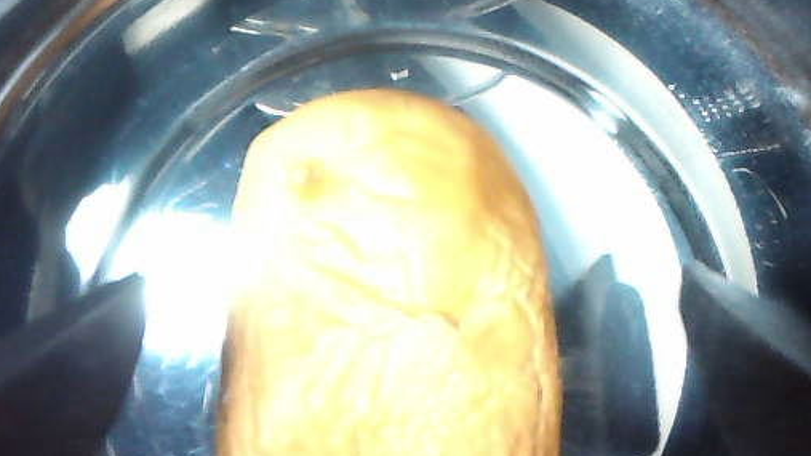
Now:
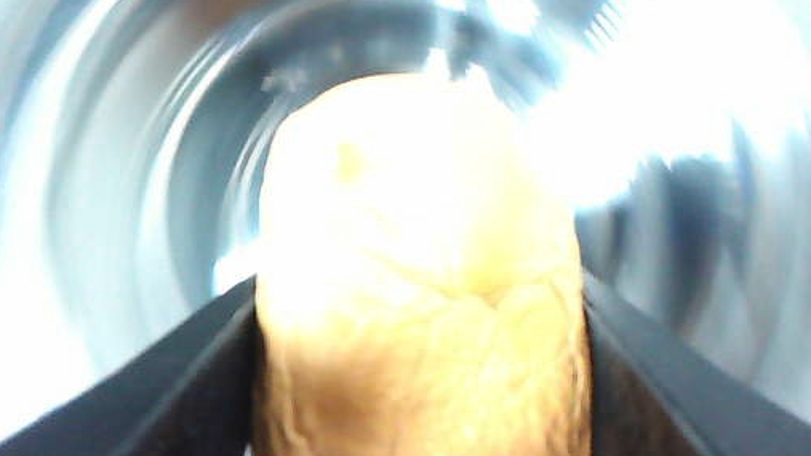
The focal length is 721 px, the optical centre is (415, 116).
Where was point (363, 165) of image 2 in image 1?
moved
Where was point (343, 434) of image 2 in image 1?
moved
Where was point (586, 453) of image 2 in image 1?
moved
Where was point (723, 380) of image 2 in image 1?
on the gripper
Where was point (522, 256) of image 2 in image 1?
moved
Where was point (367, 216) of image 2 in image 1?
moved
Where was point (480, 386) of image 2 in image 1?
moved
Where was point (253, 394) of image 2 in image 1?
on the gripper
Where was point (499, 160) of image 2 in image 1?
moved
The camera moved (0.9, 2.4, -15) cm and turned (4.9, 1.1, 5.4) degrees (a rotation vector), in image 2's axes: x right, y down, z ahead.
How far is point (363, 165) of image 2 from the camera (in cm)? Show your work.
Match in image 1: it moved, so can't triangulate
Depth ~ 10.6 cm
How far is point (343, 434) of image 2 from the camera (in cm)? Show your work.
Match in image 1: it moved, so can't triangulate
Depth ~ 9.3 cm
